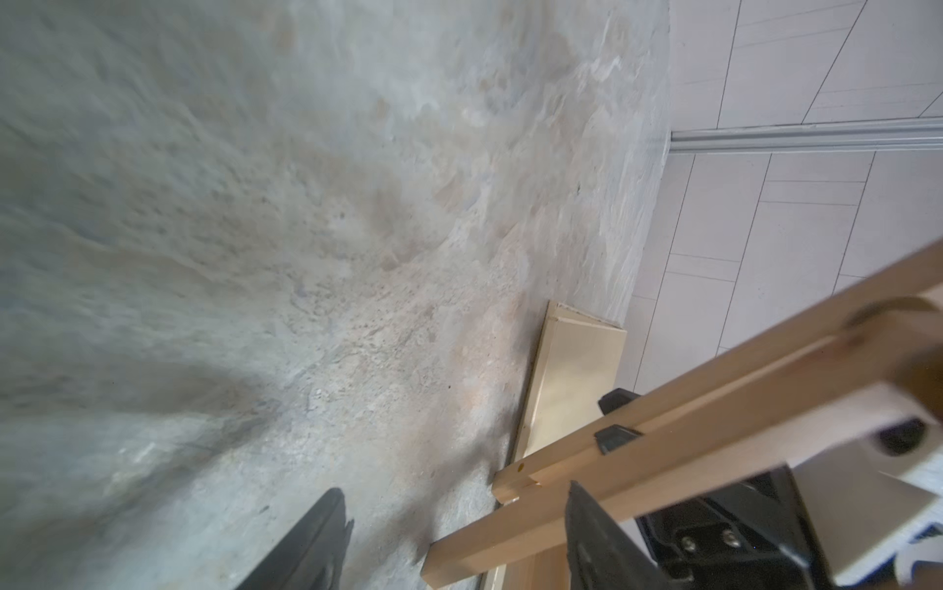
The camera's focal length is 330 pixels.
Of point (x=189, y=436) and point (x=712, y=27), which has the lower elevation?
point (x=189, y=436)
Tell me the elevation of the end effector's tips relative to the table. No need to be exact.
0.05 m
